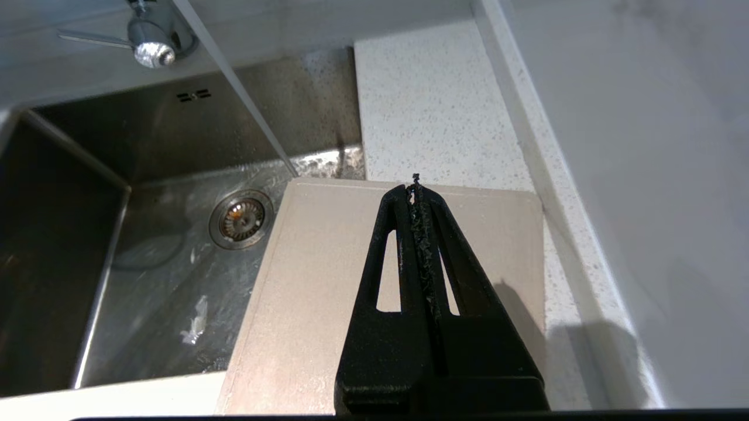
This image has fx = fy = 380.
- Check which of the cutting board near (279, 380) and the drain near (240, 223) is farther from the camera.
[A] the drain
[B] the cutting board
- A
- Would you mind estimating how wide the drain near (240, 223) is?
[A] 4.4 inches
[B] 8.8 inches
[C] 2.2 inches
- A
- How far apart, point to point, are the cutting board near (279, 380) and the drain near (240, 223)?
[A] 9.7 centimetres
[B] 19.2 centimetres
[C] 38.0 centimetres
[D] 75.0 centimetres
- C
